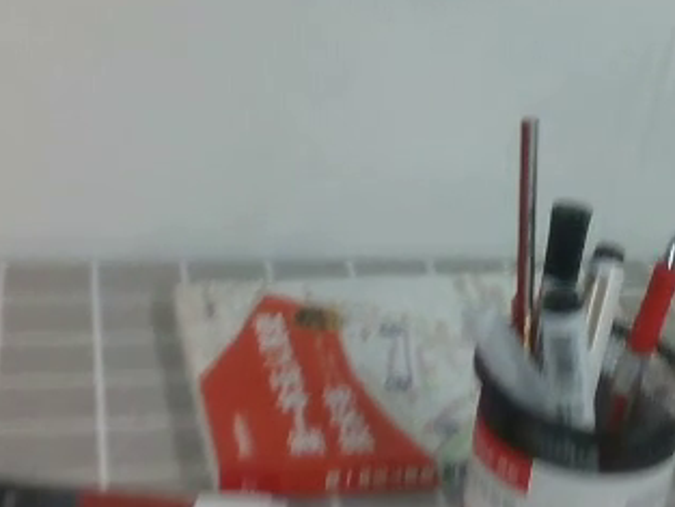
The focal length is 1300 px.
Please tell me the depth of point <290, 46> as seen from the camera. Report lengths in metres.
~0.69 meters
Please tell me the depth of point <177, 421> as seen from the camera. Report lengths in metres.
~0.60 meters
Please tell me the depth of point <449, 89> as seen from the camera. Report lengths in metres.
~0.71 meters
Please tell me the depth of point <400, 26> as seen from the camera. Report lengths in metres.
~0.69 meters
Please tell me the depth of point <156, 83> as seen from the camera. Report lengths in metres.
~0.69 meters
Please tell me the depth of point <182, 143> as seen from the camera. Report lengths in metres.
~0.71 meters
please estimate depth for point <277, 145>
Report lengths in metres.
~0.72 meters
